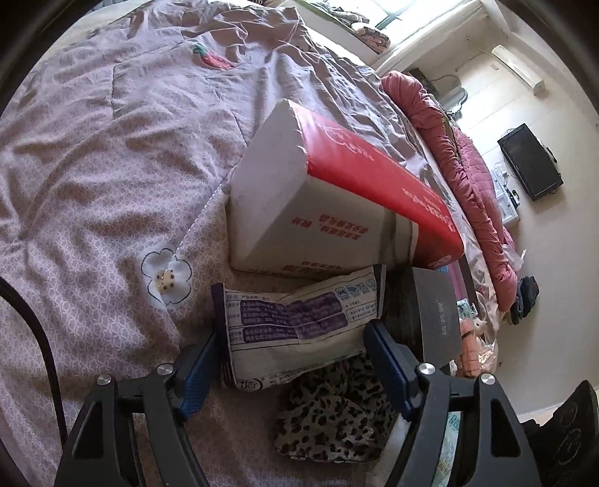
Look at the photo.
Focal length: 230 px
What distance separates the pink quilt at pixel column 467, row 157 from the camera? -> 825 mm
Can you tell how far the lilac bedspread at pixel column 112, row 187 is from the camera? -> 92 mm
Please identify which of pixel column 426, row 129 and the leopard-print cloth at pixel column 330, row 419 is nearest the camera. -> The leopard-print cloth at pixel column 330, row 419
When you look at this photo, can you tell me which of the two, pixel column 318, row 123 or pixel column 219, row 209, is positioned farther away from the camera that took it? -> Pixel column 219, row 209
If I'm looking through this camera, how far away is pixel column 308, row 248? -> 113 mm
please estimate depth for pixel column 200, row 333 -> 99 mm
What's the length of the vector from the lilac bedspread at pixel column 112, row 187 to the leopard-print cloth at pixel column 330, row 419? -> 182 mm
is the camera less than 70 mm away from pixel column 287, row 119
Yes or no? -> No
